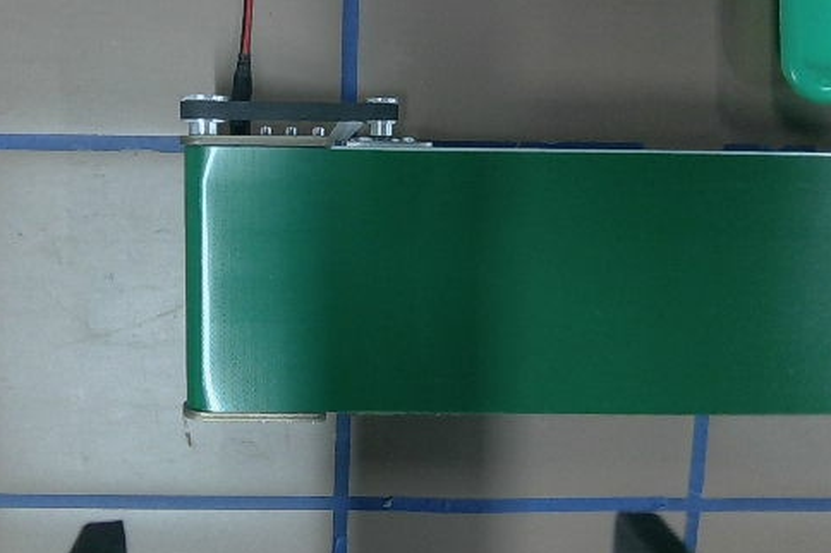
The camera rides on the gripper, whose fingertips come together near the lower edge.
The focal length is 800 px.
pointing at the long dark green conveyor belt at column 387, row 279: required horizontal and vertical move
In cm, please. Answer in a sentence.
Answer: For the TCP to aim directly at the long dark green conveyor belt, the required in-plane correction is 3.3cm right and 0.9cm up.
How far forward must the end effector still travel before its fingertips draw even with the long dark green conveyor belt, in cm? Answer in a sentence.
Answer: Moving straight along its axis, the tool tip reaches the level of the long dark green conveyor belt after 28.3cm.
